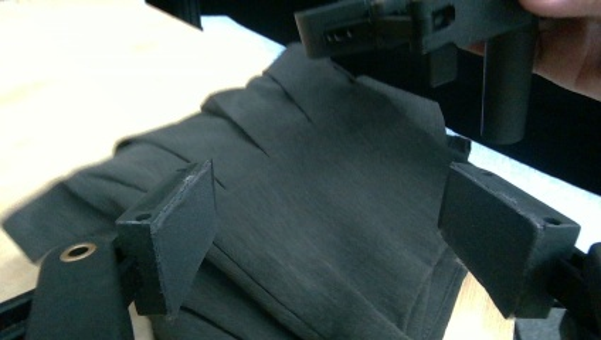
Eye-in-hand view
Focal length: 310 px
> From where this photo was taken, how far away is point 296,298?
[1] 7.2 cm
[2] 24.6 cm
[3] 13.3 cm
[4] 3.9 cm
[3] 13.3 cm
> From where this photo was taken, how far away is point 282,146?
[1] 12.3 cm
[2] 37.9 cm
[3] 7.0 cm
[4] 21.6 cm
[4] 21.6 cm
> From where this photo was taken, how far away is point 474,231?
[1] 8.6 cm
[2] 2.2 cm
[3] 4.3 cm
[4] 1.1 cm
[1] 8.6 cm
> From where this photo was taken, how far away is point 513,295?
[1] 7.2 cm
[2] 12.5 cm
[1] 7.2 cm
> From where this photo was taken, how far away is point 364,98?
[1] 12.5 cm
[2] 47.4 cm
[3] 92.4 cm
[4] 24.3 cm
[4] 24.3 cm
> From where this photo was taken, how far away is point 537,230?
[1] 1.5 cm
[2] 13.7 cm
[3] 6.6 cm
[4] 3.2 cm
[3] 6.6 cm
